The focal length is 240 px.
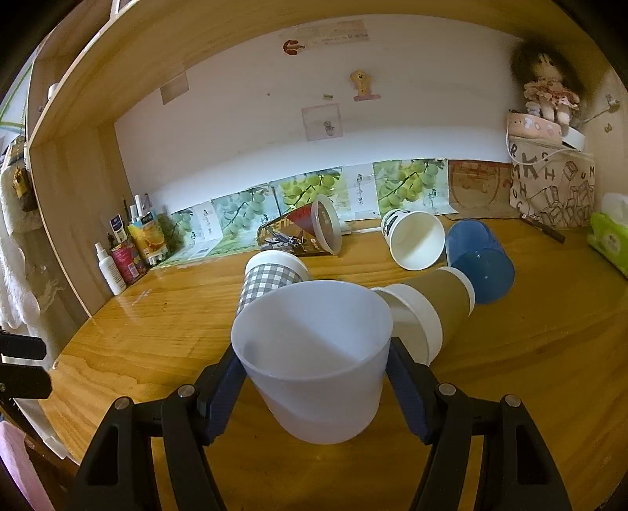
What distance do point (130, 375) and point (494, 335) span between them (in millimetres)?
394

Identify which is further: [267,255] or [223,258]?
[223,258]

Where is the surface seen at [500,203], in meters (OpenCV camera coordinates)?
(0.404, -0.165, 0.408)

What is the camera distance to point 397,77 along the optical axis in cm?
31.9

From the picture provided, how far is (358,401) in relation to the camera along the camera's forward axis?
91mm

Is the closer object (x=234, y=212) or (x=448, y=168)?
(x=448, y=168)

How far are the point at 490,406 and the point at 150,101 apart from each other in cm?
73.4

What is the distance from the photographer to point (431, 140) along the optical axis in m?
0.377

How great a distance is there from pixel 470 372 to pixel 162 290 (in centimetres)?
47.3

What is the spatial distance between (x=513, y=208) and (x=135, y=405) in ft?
2.012

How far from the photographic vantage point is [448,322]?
0.144 metres

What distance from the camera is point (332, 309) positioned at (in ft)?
0.415

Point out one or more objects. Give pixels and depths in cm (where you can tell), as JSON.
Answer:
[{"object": "wooden side panel", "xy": [70, 196]}, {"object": "white printed cup", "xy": [415, 239], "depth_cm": 27.4}, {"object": "wooden table", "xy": [529, 353]}, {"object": "blue cup", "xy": [478, 259], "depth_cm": 18.5}, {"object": "brown paper cup", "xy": [440, 308], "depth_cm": 14.4}, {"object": "white translucent plastic cup", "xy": [314, 353], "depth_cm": 13.3}]

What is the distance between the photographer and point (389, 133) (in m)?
0.385

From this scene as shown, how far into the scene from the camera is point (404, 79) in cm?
31.9

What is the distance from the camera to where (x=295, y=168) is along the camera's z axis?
449 millimetres

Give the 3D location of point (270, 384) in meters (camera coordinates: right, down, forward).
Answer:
(-0.018, 0.040, 0.084)

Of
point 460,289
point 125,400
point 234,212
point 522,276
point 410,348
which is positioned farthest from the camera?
point 234,212
